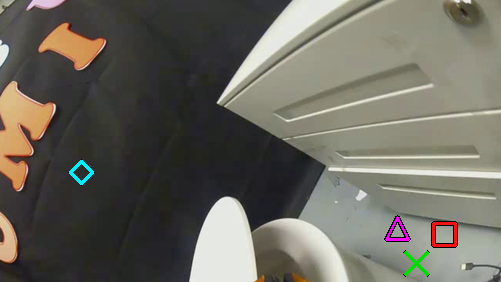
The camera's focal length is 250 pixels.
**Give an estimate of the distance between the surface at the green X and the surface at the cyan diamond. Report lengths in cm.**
120.6 centimetres

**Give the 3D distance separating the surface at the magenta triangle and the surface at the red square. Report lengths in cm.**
16.4 centimetres

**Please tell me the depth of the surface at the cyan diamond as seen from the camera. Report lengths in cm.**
83.9 centimetres

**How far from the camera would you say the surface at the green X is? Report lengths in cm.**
51.9 centimetres

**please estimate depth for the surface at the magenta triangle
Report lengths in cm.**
64.9 centimetres

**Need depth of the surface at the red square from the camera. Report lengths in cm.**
50.6 centimetres

